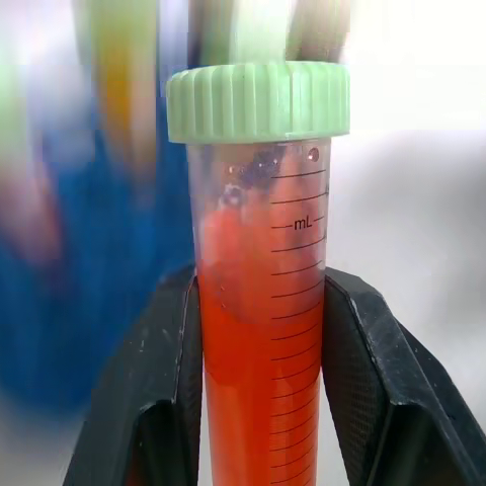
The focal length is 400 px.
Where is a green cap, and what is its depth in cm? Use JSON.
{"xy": [271, 101], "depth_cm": 6.4}
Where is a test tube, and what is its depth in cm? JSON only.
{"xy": [257, 126], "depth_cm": 6.5}
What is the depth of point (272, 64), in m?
0.063
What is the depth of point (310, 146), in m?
0.070
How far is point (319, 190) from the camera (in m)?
0.074
